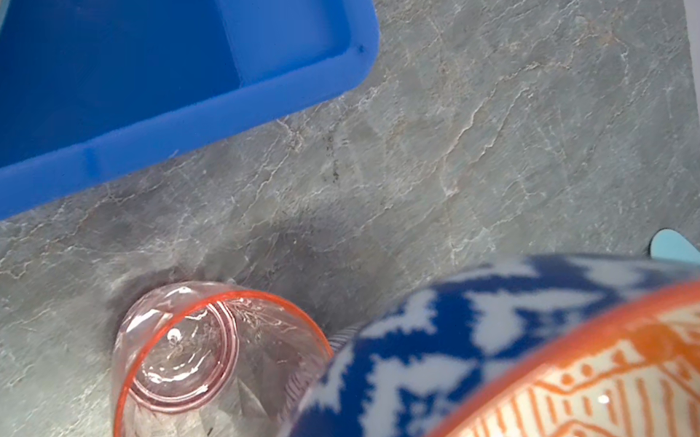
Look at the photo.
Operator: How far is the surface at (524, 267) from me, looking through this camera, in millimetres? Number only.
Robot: 85
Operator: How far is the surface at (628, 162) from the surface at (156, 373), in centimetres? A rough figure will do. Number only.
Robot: 39
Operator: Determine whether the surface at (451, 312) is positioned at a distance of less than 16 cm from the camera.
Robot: yes
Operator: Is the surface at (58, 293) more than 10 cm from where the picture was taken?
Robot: yes
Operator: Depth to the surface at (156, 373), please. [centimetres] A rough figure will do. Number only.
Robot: 23
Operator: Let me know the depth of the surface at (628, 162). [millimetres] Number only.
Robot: 438
